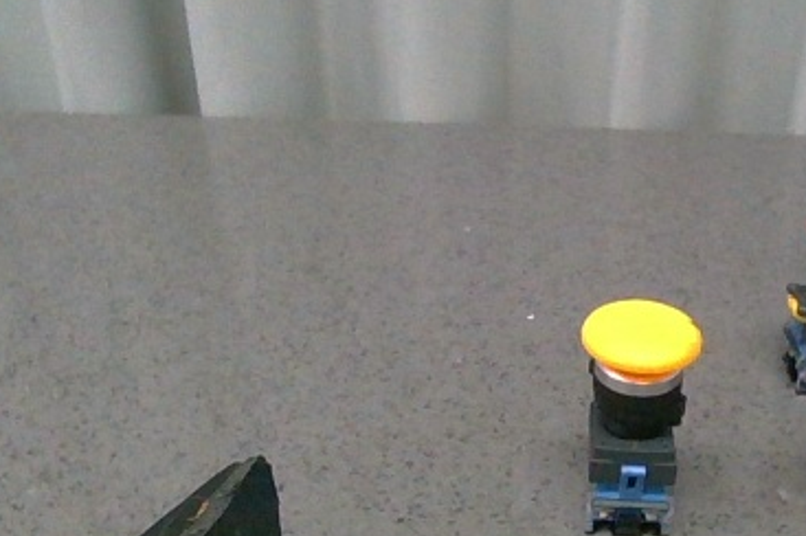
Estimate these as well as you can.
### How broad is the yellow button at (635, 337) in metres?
0.037 m

